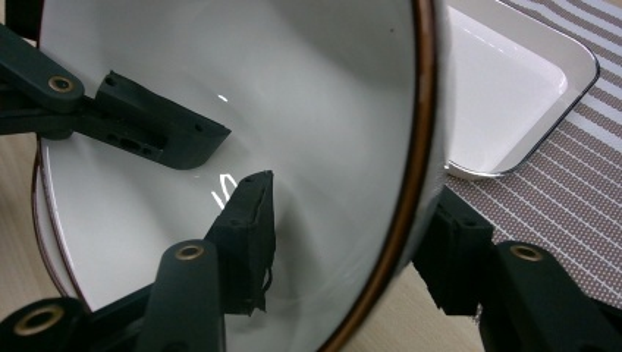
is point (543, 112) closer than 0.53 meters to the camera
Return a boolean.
True

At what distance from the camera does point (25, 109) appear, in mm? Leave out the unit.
88

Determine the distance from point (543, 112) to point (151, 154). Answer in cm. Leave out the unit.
24.0

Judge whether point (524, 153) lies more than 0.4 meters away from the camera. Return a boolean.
False

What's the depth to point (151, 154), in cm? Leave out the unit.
12.9

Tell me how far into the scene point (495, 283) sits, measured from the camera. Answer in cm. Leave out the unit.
6.6

